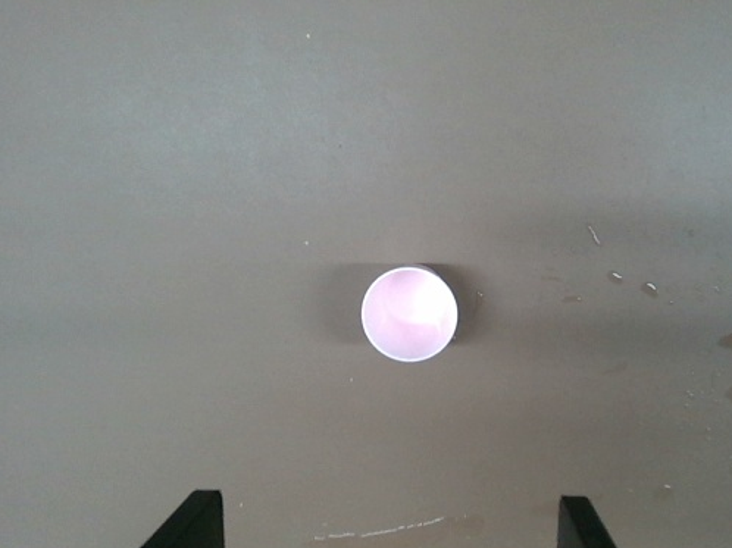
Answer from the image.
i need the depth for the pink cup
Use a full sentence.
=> From the look of it, the pink cup is 530 mm from the camera.
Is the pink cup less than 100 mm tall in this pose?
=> Yep.
